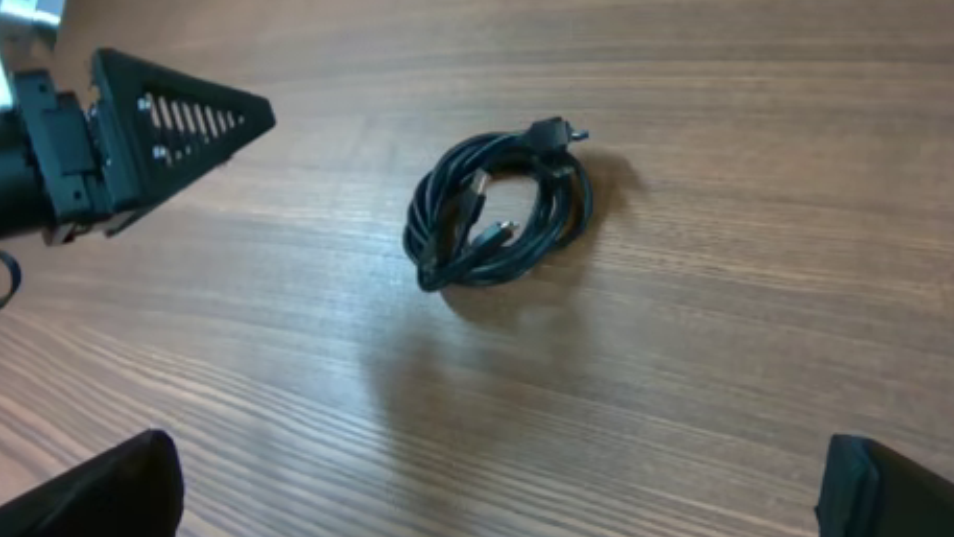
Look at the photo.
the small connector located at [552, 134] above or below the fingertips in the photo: Above
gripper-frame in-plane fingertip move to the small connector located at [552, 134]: Right: 2.2cm; down: 5.1cm
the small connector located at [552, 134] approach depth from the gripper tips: 31.8cm
